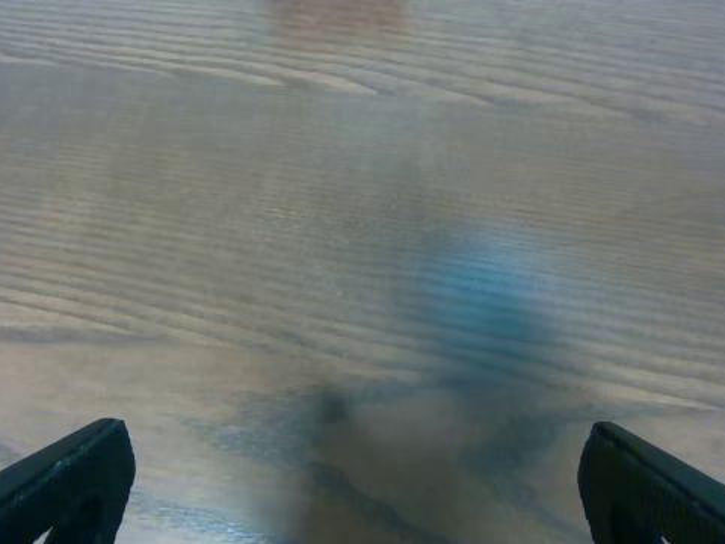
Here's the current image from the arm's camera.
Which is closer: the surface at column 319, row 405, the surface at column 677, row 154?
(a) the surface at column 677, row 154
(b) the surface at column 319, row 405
b
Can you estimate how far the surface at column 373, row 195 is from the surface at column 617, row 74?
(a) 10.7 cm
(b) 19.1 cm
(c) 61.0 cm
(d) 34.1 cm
b
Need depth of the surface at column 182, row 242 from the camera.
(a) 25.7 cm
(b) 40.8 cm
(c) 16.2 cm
a
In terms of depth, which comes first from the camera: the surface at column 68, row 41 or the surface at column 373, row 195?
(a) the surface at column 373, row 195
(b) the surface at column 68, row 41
a
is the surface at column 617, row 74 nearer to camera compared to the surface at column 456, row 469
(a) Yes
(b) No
b
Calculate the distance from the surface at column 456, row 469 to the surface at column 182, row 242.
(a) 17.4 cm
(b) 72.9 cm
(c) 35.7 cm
a
